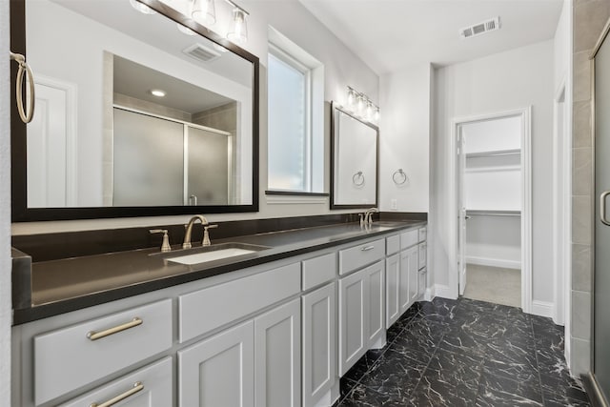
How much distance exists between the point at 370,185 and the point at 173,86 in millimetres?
2320

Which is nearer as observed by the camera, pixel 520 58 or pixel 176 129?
pixel 176 129

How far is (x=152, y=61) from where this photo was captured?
143 cm

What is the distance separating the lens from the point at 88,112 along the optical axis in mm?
1200

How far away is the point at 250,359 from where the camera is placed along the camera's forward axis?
44.6 inches

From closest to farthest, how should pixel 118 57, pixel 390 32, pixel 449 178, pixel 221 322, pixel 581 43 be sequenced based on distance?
pixel 221 322
pixel 118 57
pixel 581 43
pixel 390 32
pixel 449 178

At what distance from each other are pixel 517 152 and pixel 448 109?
6.29 ft

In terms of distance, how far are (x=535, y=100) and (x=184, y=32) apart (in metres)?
3.22

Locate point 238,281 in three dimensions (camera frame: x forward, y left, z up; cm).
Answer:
(110, 25, -29)

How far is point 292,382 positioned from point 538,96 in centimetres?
339

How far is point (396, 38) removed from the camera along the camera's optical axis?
2.82m

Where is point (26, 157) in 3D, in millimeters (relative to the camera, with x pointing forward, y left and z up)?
(1054, 990, 162)

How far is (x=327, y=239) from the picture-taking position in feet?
5.49

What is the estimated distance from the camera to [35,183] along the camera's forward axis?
3.53 ft

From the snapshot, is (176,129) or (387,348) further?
(387,348)

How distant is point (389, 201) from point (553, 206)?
153cm

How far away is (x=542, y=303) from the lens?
288cm

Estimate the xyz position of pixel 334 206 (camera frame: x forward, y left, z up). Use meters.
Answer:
(2.71, -0.27, -0.03)

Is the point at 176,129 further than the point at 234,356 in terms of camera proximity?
Yes

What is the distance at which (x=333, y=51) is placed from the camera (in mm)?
2711

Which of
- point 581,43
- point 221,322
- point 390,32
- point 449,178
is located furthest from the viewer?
point 449,178

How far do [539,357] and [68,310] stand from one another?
109 inches

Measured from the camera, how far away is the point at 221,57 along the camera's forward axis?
5.67 feet
